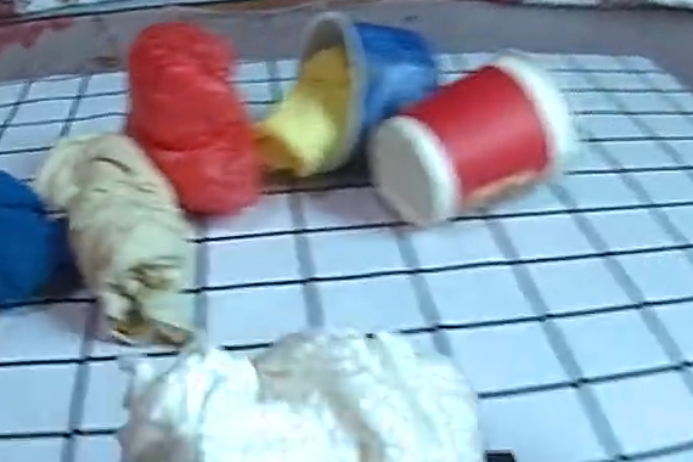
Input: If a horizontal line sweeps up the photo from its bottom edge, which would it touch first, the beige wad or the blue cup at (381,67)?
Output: The beige wad.
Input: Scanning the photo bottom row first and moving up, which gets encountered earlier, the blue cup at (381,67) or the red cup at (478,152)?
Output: The red cup.
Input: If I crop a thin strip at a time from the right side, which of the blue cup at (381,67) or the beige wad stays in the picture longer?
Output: The beige wad.
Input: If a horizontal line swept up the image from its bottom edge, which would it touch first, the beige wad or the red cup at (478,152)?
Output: The beige wad.
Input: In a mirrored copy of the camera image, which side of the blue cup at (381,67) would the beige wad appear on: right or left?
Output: Right.
